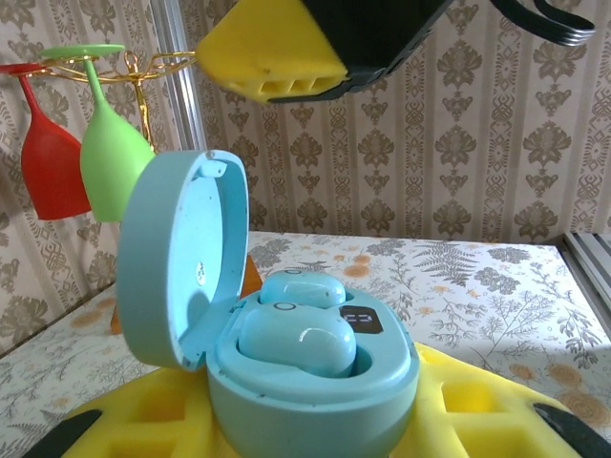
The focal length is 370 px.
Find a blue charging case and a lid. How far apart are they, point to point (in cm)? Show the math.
Blue charging case: pixel (287, 405), depth ≈ 5.3 cm
Lid: pixel (164, 233), depth ≈ 5.4 cm
Gap across the image ≈ 3.0 cm
Depth gap = 5.4 - 5.3 = 0.1 cm
Distance = √(gap across the image² + depth gap²) = √(3.0² + 0.1²) = 3.0 cm
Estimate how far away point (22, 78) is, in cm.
40.9
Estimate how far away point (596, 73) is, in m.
0.551
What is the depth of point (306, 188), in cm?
78.5
